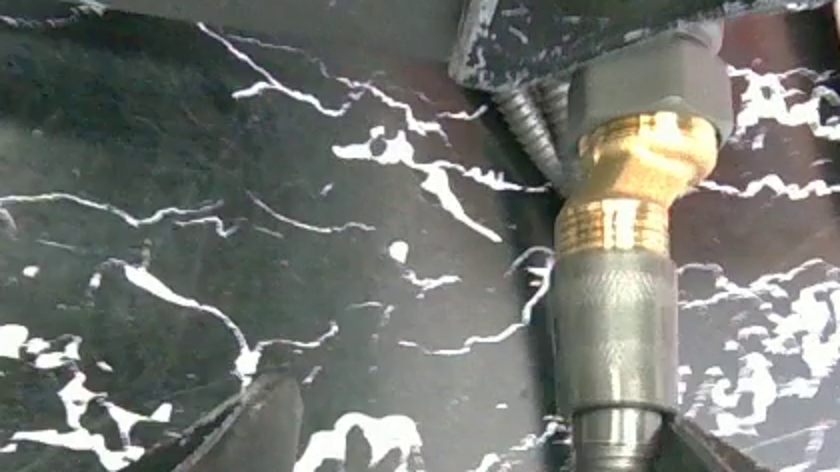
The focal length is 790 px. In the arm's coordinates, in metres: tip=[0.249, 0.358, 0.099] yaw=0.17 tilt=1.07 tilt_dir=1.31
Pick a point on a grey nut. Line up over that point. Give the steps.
Grey nut: at (671, 73)
Going straight down, the gripper lands at: (462, 412)
Offset right in the picture: about 0.018 m
Offset up in the picture: about 0.059 m
Picture right, in the arm's axes = (cos(yaw), sin(yaw)) = (cos(0.17), sin(0.17)) = (0.986, 0.169)
Picture up, in the arm's axes = (-sin(yaw), cos(yaw)) = (-0.169, 0.986)
Move = offset right * picture right + offset up * picture up = 0.018 * (0.986, 0.169) + 0.059 * (-0.169, 0.986) = (0.008, 0.061) m
New position = tip + move = (0.249, 0.358) + (0.008, 0.061) = (0.257, 0.419) m
Length of the move = sqrt(0.008^2 + 0.061^2) = 0.062 m
Lined up to begin with (within 0.02 m)? 0.062 >= 0.02, so no
